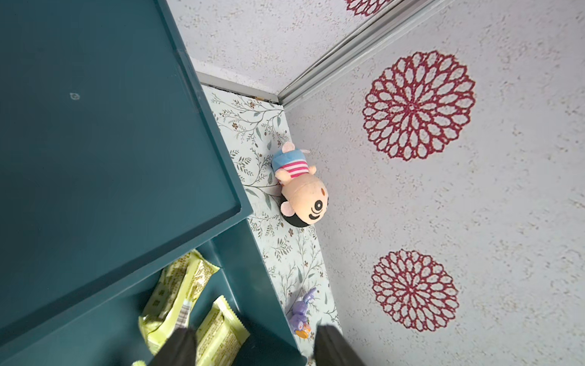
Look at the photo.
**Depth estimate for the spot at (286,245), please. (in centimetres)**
About 56.5 centimetres.

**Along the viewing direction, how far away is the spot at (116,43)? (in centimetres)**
About 15.7 centimetres.

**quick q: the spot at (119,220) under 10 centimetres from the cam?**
No.

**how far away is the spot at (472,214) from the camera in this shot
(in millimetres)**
About 527 millimetres.

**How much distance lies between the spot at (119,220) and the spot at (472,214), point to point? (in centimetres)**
About 58.5 centimetres.

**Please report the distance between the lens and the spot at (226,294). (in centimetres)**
About 24.1 centimetres.

